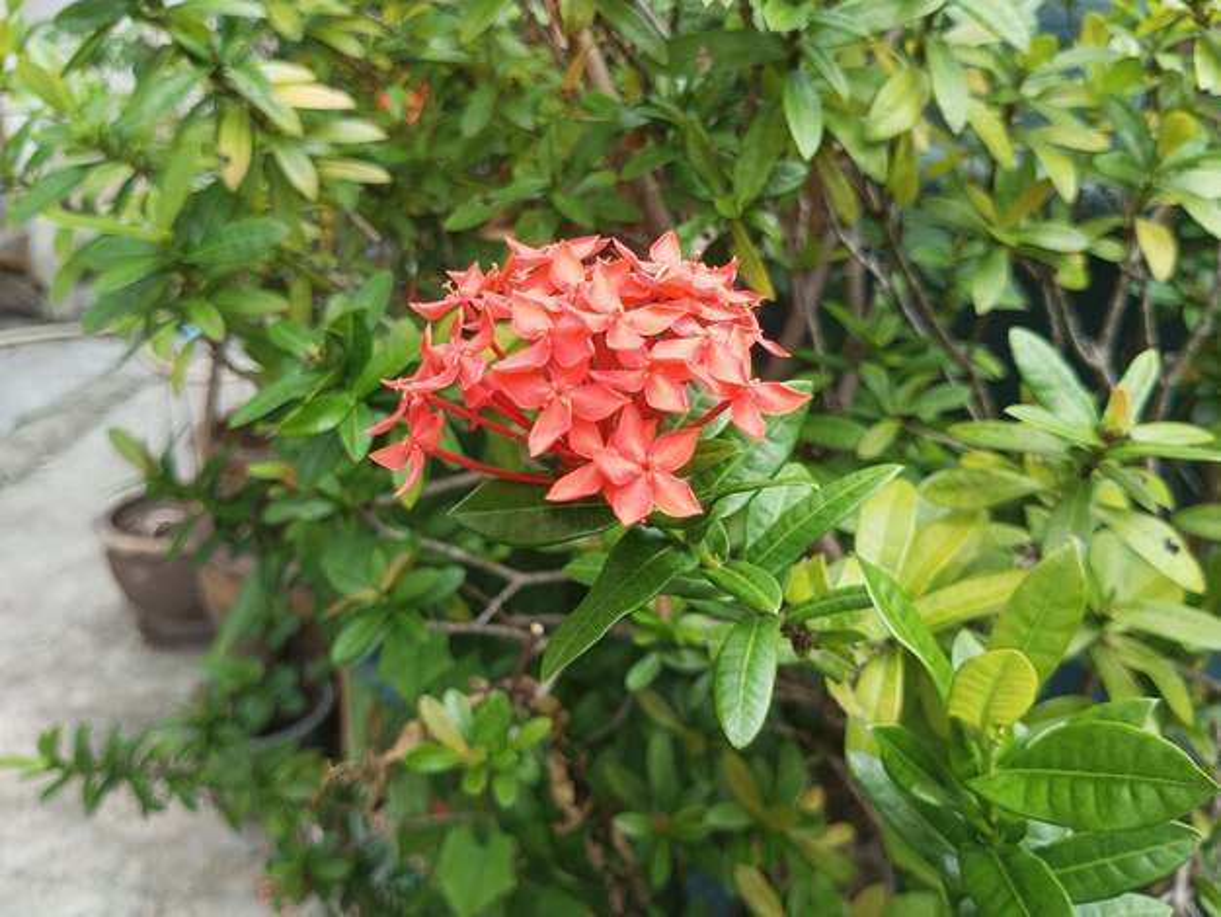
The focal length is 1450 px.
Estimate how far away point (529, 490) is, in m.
0.362
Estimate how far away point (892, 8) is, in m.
0.457
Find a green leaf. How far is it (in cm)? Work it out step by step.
Location: (1099, 779)
Opposite edges: (970, 781), (1210, 779)
Size in the image = sqrt((1210 - 970)^2 + (781 - 779)^2) = 240 px
Physical size: about 5.5 cm
Distance from the camera = focal length * physical size / size in the image = 1450 * 5.5 / 240 = 33.2 cm
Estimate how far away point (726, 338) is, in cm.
34.5
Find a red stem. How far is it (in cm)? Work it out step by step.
Location: (488, 469)
Opposite edges: (430, 453), (554, 482)
Size in the image = sqrt((554 - 430)^2 + (482 - 453)^2) = 127 px
Physical size: about 3.2 cm
Distance from the camera = focal length * physical size / size in the image = 1450 * 3.2 / 127 = 36.5 cm
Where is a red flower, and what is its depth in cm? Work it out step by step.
Location: (590, 369)
Opposite edges: (391, 381), (781, 354)
Size in the image = sqrt((781 - 391)^2 + (381 - 354)^2) = 391 px
Physical size: about 9.2 cm
Distance from the camera = focal length * physical size / size in the image = 1450 * 9.2 / 391 = 34.1 cm
